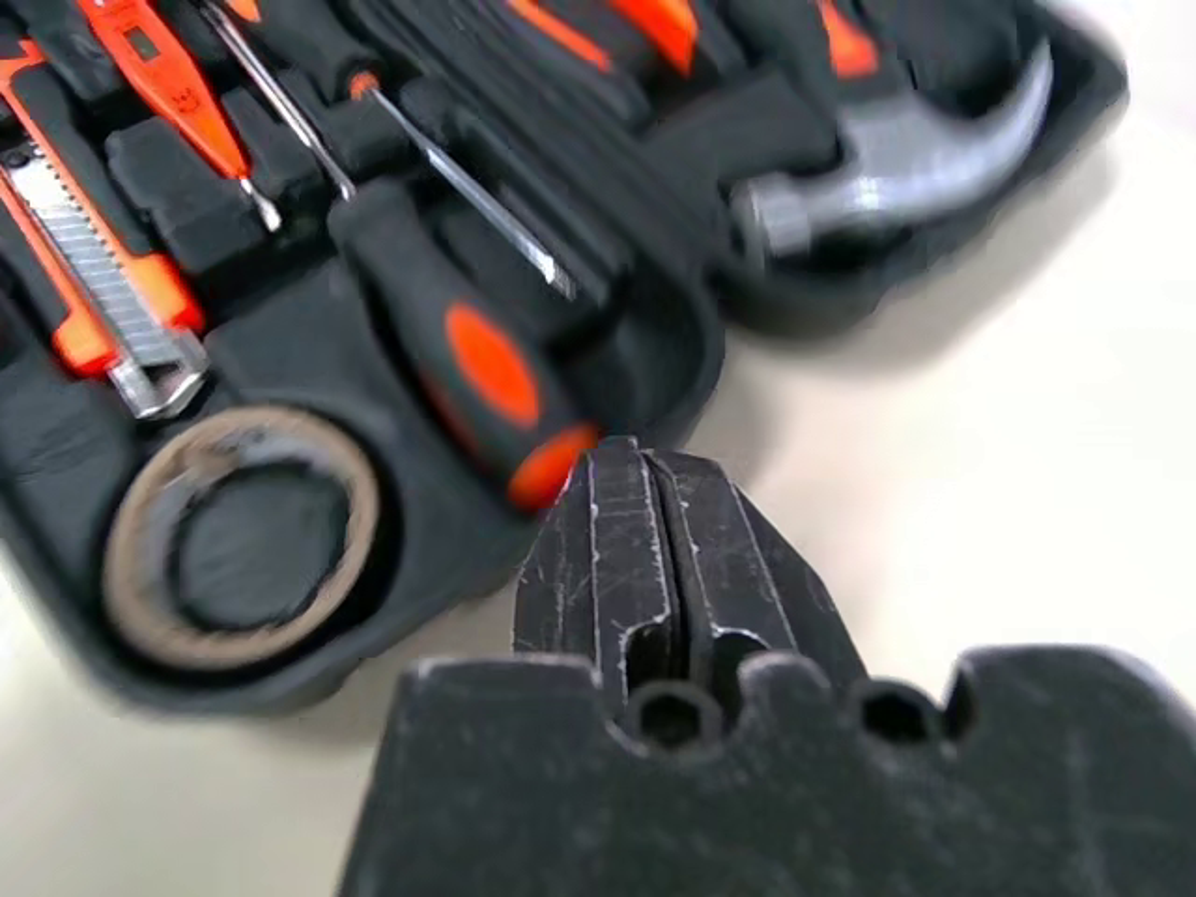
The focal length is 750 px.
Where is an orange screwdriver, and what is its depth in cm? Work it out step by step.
Location: (152, 56)
Edges: (168, 123), (211, 89)
Span in the image = sqrt((211 - 168)**2 + (123 - 89)**2) = 55 px
Real span ~ 1.5 cm
Depth = focal length * real span / span in the image = 750 * 1.5 / 55 = 20.5 cm
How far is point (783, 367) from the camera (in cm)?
17.5
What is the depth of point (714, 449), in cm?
16.7
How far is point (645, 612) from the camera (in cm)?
6.2
